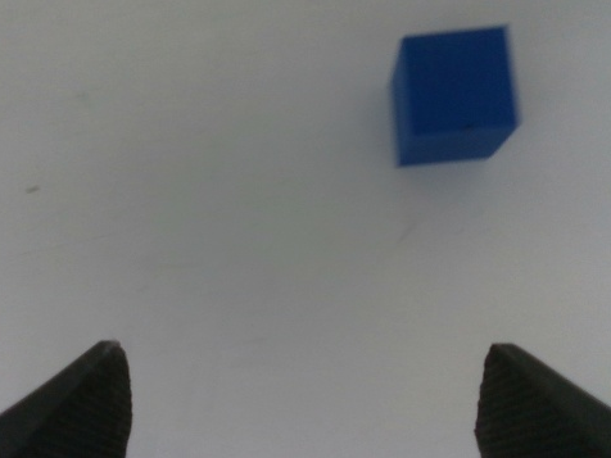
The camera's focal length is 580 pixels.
How much distance separates the camera from point (565, 349)? Roughly is fine. -> Approximately 316 millimetres
Is point (466, 62) in excess of 100 millimetres from the lens? Reply YES or NO. -> YES
What's the spatial distance between point (565, 349) and point (466, 62)? Roughly is fine. -> Approximately 159 millimetres
how far between point (514, 261) and point (49, 44)
Roughly is fine. -> Approximately 306 millimetres
